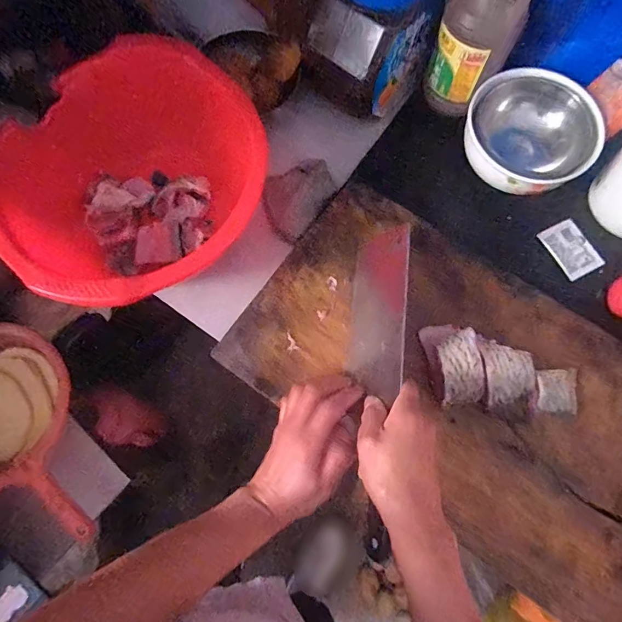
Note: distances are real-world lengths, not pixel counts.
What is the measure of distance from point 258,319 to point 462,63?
372mm

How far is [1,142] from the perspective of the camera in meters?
0.45

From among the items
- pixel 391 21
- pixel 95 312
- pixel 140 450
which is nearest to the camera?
pixel 391 21

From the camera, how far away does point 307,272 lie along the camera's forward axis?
47.6 cm

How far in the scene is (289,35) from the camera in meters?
0.52

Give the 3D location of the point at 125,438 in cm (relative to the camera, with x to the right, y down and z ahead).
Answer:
(-41.3, 28.4, 93.9)

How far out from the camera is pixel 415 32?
0.48 m

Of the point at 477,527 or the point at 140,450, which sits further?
the point at 140,450

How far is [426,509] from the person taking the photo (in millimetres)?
315

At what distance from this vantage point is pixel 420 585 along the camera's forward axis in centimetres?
28.5

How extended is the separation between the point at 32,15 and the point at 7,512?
58.8 centimetres

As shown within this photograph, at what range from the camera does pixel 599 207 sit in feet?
1.66

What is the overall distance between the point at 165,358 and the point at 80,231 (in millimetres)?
518

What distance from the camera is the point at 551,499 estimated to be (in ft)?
1.35

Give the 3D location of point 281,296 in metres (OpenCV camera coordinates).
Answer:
(-0.032, -0.016, 0.467)

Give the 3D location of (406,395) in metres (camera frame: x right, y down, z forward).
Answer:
(0.082, 0.072, 0.362)

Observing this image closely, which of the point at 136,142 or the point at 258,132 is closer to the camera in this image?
the point at 258,132

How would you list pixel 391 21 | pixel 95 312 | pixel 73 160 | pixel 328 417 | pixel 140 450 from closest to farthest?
pixel 328 417 → pixel 391 21 → pixel 73 160 → pixel 95 312 → pixel 140 450

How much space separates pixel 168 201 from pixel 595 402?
0.53 meters

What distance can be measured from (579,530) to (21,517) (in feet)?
2.08

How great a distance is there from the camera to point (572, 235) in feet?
1.69

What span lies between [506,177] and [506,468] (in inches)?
12.34

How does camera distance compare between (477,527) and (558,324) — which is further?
(558,324)
